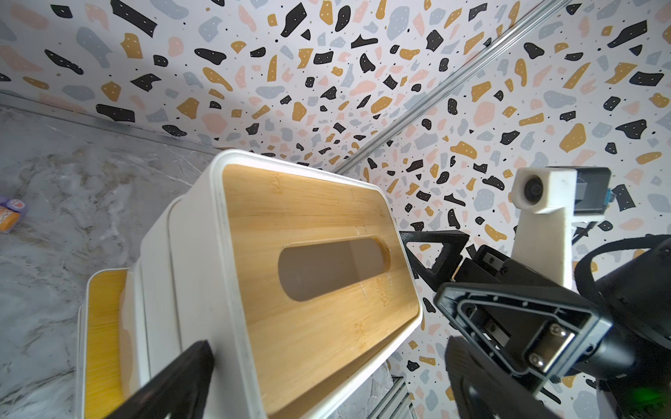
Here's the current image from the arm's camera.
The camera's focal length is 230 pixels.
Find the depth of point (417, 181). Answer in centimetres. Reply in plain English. The distance from the camera to point (417, 181) is 76.2 cm.
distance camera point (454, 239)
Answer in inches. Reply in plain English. The distance from the camera to point (454, 239) is 9.3 in.
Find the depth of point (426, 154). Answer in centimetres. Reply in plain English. Looking through the camera, point (426, 154) is about 74.3 cm away.
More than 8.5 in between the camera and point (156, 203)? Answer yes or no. Yes
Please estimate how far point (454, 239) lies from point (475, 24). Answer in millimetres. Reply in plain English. Point (454, 239) and point (475, 24) sit about 591 mm from each other.
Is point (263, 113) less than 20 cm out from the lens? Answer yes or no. No
